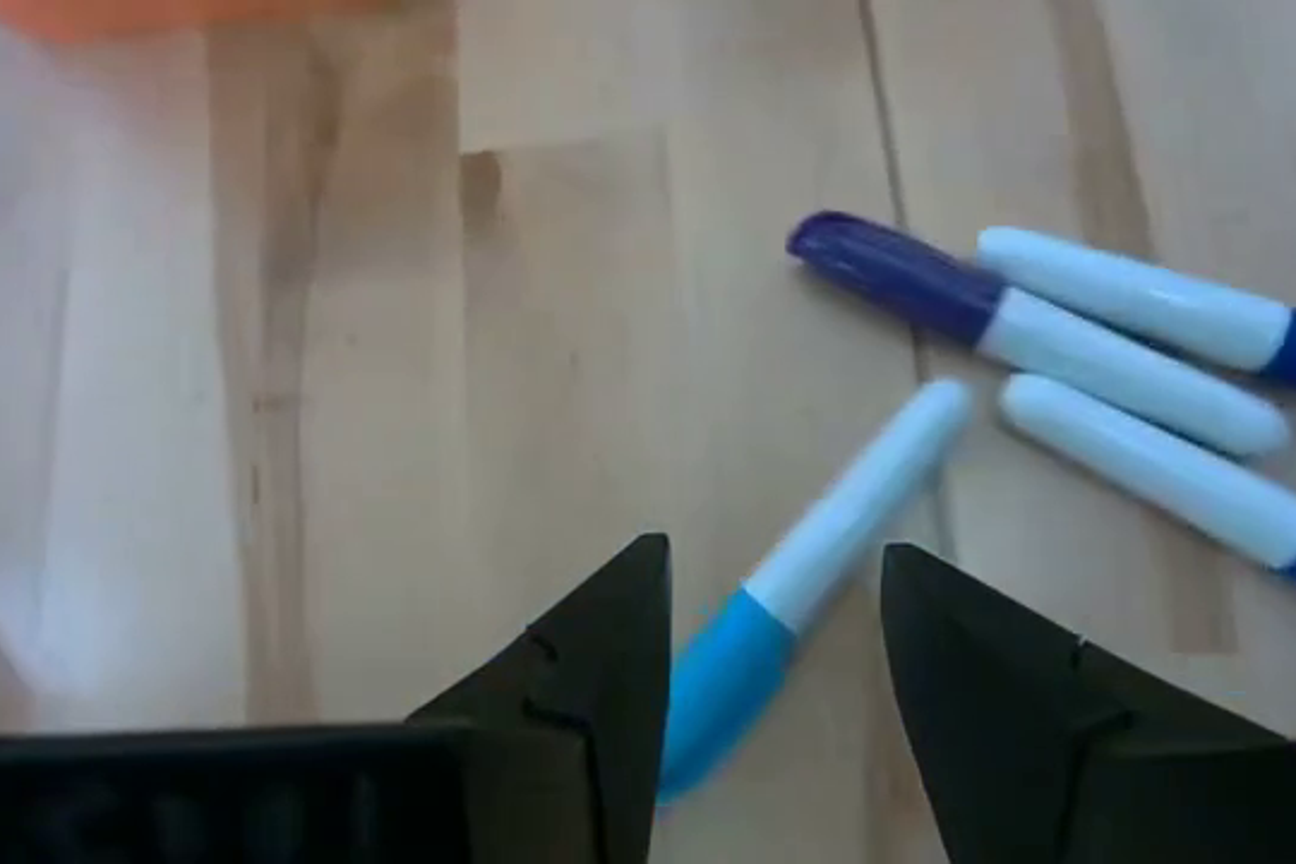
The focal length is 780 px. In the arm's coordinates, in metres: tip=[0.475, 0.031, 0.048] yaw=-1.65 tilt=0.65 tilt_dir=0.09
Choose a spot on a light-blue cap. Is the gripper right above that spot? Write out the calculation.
Light-blue cap: pixel (728, 682)
Where the gripper would land: (792, 590)
Error right in the image ~ -0.011 m
Error up in the image ~ -0.015 m
Image right, in the arm's axes = (cos(yaw), sin(yaw)) = (cos(-1.65), sin(-1.65)) = (-0.079, -0.997)
Image up, in the arm's axes = (-sin(yaw), cos(yaw)) = (0.997, -0.079)
Move = error right * image right + error up * image up = -0.011 * (-0.079, -0.997) + (-0.015) * (0.997, -0.079) = (-0.014, 0.012) m
Goal = tip + move = (0.475, 0.031) + (-0.014, 0.012) = (0.461, 0.043) m
Length of the move = sqrt((-0.014)**2 + 0.012**2) = 0.018 m
Lined up (within 0.02 m)? 0.018 < 0.02, so yes
